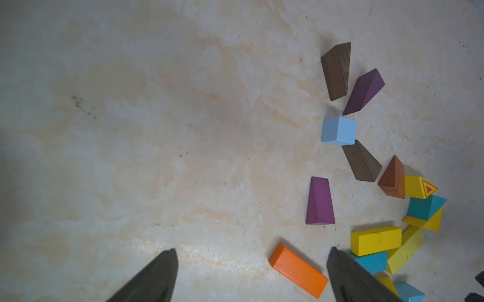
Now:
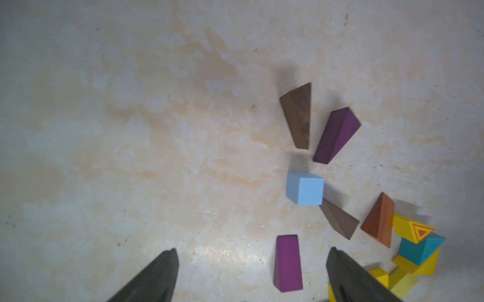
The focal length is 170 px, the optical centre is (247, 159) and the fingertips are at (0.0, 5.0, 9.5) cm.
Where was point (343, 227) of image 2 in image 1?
[369, 170]
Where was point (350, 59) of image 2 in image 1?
[372, 40]
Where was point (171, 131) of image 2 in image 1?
[237, 64]
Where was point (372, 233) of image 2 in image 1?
[390, 185]
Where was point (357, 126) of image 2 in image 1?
[382, 85]
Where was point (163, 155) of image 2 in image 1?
[228, 83]
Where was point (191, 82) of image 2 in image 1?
[257, 29]
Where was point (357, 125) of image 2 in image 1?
[382, 84]
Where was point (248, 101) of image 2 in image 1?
[298, 54]
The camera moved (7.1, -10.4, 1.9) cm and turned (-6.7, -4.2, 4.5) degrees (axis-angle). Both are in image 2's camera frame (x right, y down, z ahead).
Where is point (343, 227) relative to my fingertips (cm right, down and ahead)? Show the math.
In image 1: (369, 170)
Lens distortion: small
Corrected for the turn = (369, 170) rotated by (6.7, 4.2, -4.5) degrees = (389, 139)
Parallax in y = 139 - 227 = -88 px
Pixels from centre = 139 - 159 = -20 px
Depth = (focal length * move down - pixels from centre * move ahead) / parallax = (170 * (-10.4) - (-20) * 1.9) / (-88) = (-1768 - (-38)) / (-88) = -1730 / (-88) = 19.7 cm
Right of the camera ≈ 11.1 cm
Down from the camera ≈ 7.4 cm
Offset = (right, down, depth) - fingertips = (11.1, 7.4, 19.7) - (0.0, 5.0, 9.5) = (11.1, 2.4, 10.2) cm
If I closed now, would that point be between the fingertips? no
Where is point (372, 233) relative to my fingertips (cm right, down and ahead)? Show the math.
In image 1: (390, 185)
Lens distortion: small
Corrected for the turn = (390, 185) rotated by (6.7, 4.2, -4.5) degrees = (412, 154)
Parallax in y = 154 - 233 = -79 px
Pixels from centre = 154 - 159 = -5 px
Depth = (focal length * move down - pixels from centre * move ahead) / parallax = (170 * (-10.4) - (-5) * 1.9) / (-79) = (-1768 - (-9.5)) / (-79) = -1758.5 / (-79) = 22.3 cm
Right of the camera ≈ 16.4 cm
Down from the camera ≈ 9.0 cm
Offset = (right, down, depth) - fingertips = (16.4, 9.0, 22.3) - (0.0, 5.0, 9.5) = (16.4, 4.0, 12.8) cm
If I closed now, would that point be between the fingertips? no
